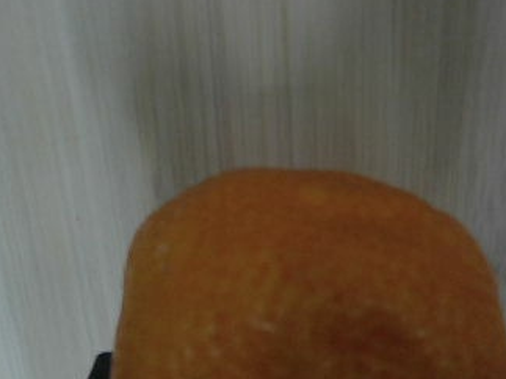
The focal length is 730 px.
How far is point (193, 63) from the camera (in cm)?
16.9
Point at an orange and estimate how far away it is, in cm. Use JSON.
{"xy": [310, 343], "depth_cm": 11.4}
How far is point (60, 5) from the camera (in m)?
0.166
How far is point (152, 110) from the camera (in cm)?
17.5
